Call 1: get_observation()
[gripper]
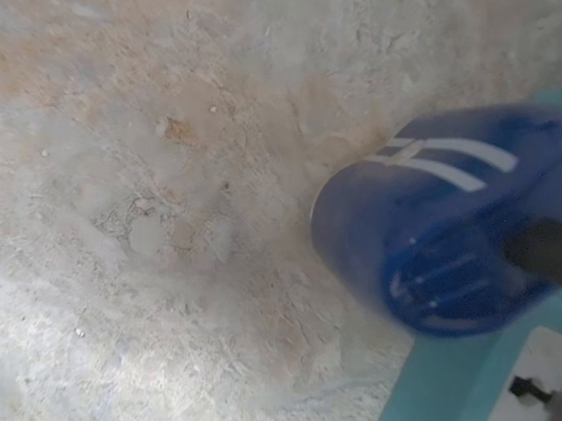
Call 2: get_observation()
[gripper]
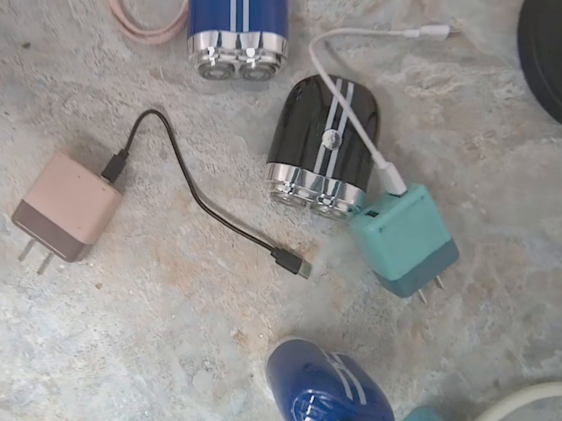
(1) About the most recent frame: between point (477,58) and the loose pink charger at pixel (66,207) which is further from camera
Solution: point (477,58)
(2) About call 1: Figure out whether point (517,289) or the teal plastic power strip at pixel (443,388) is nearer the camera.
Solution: point (517,289)
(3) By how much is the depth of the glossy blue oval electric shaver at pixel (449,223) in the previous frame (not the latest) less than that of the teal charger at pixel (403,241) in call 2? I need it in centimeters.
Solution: 16.3cm
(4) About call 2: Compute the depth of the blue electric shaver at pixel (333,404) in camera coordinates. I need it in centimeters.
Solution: 20.3cm
